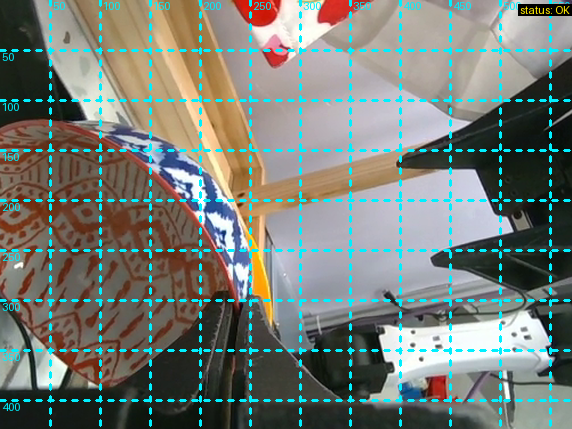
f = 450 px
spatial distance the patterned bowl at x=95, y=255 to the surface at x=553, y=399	2.986 meters
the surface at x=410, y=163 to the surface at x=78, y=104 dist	0.193 meters
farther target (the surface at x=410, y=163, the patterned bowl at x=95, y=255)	The surface at x=410, y=163
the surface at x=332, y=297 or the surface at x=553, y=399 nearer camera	The surface at x=332, y=297
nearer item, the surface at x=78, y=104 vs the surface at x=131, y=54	The surface at x=78, y=104
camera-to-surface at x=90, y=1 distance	0.330 meters
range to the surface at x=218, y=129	0.632 meters
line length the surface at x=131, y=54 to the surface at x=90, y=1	0.046 meters
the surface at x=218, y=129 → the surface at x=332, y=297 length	0.457 meters
